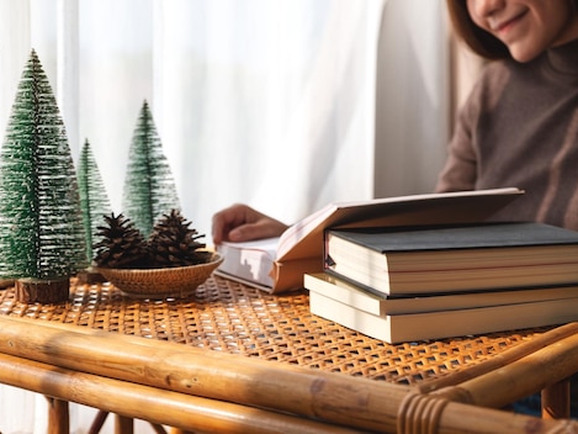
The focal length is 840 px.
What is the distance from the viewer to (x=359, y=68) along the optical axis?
158cm

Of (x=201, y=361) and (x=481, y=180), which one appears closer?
(x=201, y=361)

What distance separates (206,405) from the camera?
0.64m

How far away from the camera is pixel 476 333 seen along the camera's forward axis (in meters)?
0.76

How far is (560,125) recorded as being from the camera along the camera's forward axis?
1.32 m

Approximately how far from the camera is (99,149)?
1.26 metres

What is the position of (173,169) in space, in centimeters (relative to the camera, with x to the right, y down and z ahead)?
(-19, -8, 136)

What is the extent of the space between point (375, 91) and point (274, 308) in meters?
0.79

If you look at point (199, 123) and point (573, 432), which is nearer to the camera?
point (573, 432)

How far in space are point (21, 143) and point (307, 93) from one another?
741 mm

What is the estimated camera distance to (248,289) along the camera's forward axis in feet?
3.24

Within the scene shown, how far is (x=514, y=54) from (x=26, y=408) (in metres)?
0.91

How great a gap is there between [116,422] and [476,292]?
13.4 inches

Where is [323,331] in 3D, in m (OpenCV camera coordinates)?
(0.03, 0.11, 0.78)

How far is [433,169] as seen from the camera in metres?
1.69

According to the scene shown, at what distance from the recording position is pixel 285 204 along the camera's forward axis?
1.51 metres

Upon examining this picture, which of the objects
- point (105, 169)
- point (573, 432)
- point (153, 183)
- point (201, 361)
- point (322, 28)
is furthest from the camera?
point (322, 28)

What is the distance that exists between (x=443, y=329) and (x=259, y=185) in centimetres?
78

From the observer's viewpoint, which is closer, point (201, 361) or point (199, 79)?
point (201, 361)

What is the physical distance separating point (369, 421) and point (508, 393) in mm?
115

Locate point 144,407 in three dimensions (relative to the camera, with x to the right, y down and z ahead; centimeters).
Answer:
(-11, 15, 66)

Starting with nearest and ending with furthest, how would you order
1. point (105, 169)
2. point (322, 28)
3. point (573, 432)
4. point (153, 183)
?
point (573, 432) < point (153, 183) < point (105, 169) < point (322, 28)

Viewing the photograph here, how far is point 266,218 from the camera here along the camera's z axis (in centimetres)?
116
